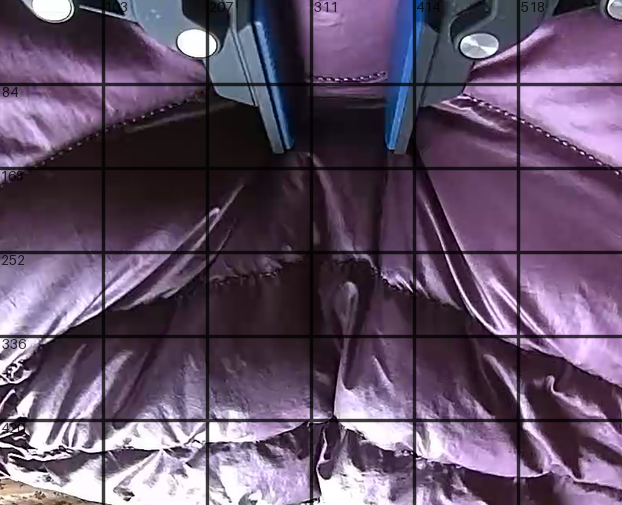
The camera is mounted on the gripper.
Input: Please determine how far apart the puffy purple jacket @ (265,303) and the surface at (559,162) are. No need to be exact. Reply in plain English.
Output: It's about 86 millimetres.
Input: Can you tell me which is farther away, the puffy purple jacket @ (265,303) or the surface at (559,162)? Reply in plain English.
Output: The puffy purple jacket @ (265,303) is farther.
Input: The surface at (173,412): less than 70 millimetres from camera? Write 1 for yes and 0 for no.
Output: 0
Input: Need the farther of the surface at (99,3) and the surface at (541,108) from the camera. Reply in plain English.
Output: The surface at (541,108) is further.
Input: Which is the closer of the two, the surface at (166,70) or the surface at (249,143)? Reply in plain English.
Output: The surface at (166,70), I think.
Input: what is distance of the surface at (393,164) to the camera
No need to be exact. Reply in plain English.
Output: About 128 millimetres from the camera.
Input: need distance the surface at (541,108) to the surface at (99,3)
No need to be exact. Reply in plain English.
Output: I'd say 95 millimetres.
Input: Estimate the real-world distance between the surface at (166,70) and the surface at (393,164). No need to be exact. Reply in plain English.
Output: Straight line: 64 millimetres.
